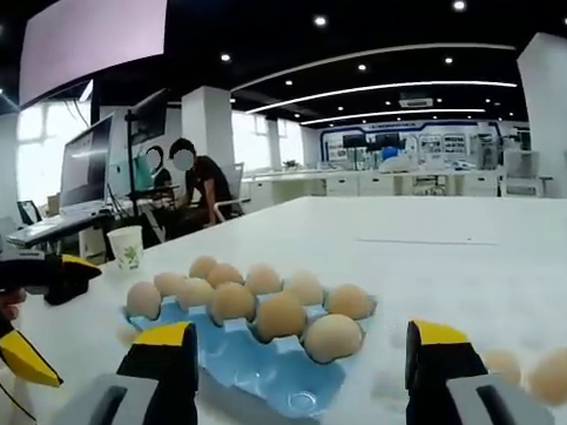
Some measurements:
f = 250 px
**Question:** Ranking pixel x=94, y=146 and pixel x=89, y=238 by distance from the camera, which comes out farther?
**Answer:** pixel x=89, y=238

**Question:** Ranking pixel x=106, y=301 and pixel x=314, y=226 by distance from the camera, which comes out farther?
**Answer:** pixel x=314, y=226

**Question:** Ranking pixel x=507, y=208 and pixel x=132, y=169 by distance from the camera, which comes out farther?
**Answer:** pixel x=132, y=169

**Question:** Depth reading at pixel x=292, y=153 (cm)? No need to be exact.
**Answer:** 576 centimeters

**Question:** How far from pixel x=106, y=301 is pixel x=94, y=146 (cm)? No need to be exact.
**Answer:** 46 centimeters

